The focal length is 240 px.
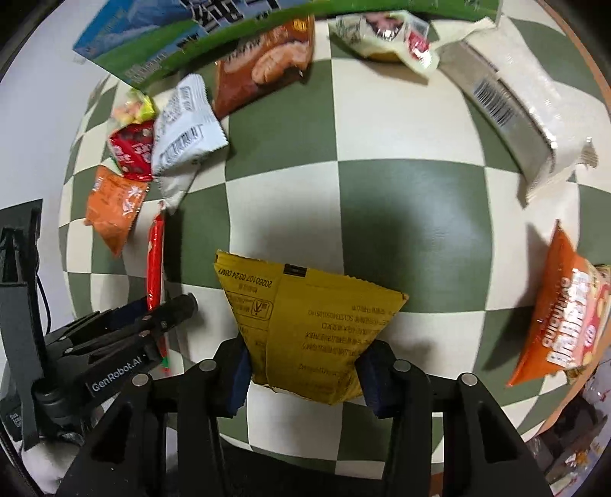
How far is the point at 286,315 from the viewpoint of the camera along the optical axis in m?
0.085

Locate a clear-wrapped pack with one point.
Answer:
(512, 110)

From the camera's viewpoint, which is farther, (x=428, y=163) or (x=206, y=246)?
(x=206, y=246)

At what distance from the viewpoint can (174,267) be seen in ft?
0.600

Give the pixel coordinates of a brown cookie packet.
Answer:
(262,64)

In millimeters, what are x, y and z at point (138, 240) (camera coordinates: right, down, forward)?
(-173, -22, 207)

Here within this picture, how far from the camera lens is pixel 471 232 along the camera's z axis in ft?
0.355

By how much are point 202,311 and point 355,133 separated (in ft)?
0.559

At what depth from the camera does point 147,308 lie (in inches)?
6.68

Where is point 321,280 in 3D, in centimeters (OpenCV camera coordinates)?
(0.8, 0.7, 8.7)

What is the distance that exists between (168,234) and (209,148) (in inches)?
3.37

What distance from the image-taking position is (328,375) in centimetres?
8.7

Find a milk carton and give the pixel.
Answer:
(213,34)

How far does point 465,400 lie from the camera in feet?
0.167

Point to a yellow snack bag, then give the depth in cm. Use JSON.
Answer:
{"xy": [309, 317], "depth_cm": 8.4}

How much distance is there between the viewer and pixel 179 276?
181mm

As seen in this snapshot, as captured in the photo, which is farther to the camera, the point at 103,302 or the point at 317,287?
the point at 103,302

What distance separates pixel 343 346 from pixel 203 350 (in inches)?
5.81

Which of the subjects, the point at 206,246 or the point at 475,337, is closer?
the point at 475,337

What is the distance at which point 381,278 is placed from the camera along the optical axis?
5.00 inches

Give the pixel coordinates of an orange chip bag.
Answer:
[566,325]

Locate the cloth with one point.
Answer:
(413, 213)

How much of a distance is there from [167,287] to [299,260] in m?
0.131
